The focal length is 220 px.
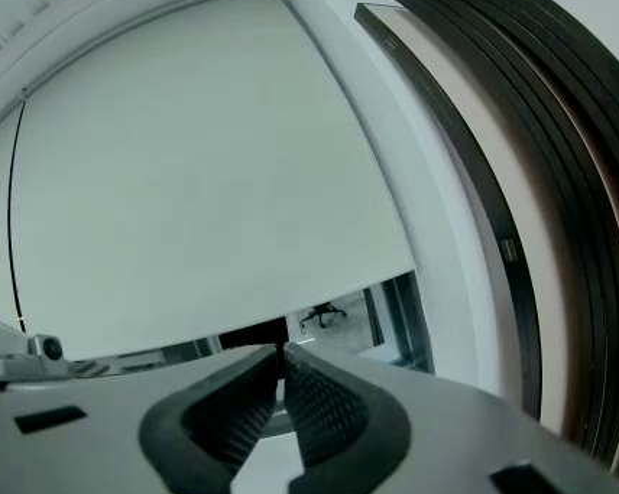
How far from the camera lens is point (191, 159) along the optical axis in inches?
25.01

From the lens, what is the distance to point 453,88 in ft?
1.544

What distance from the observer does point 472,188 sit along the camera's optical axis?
525 mm

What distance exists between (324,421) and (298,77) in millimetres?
1004

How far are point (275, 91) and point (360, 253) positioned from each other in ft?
2.219

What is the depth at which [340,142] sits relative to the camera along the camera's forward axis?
743 mm

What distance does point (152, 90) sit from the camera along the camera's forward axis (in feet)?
2.036

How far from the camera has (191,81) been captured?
25.81 inches

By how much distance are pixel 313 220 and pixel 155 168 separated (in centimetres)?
57.1

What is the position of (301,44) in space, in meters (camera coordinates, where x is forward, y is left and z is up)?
(0.766, 0.005, 0.911)

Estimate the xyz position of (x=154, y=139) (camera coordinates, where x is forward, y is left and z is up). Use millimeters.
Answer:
(612, 547, 390)

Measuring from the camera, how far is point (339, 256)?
704 millimetres

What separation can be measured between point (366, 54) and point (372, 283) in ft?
2.534

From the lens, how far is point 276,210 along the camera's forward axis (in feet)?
2.222

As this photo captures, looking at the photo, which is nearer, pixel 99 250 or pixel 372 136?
pixel 99 250

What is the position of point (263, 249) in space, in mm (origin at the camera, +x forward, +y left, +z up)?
(659, 139, -7)

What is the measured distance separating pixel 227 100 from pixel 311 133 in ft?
1.118

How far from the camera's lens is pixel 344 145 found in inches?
29.32

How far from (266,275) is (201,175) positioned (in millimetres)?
391
